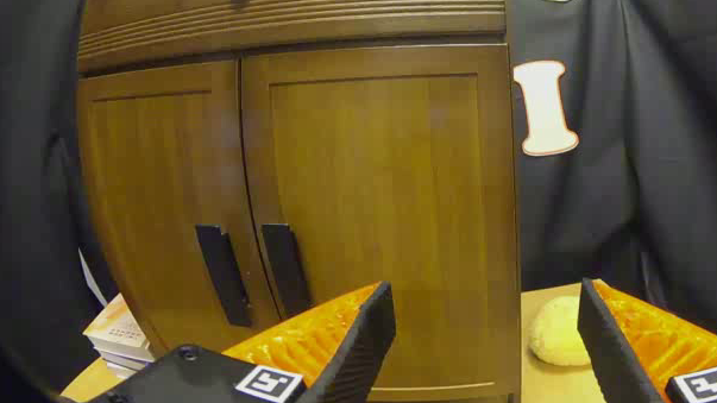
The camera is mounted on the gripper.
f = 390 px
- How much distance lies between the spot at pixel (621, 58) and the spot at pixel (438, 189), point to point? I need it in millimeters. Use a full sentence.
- The estimated distance from the spot at pixel (438, 189) to the spot at pixel (621, 58) is 954 mm.
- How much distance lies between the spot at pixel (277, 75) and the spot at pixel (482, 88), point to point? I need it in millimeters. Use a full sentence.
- The estimated distance from the spot at pixel (482, 88) to the spot at pixel (277, 75) is 195 mm.
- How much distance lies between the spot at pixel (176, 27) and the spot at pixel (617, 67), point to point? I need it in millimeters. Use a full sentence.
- The estimated distance from the spot at pixel (617, 67) to the spot at pixel (176, 27) is 1119 mm.
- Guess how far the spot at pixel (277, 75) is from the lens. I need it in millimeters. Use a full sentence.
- Seen from the camera, the spot at pixel (277, 75) lies at a depth of 342 mm.
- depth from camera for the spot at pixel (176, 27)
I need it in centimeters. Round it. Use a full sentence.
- The camera sees the spot at pixel (176, 27) at a depth of 36 cm.
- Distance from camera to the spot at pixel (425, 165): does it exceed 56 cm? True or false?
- False
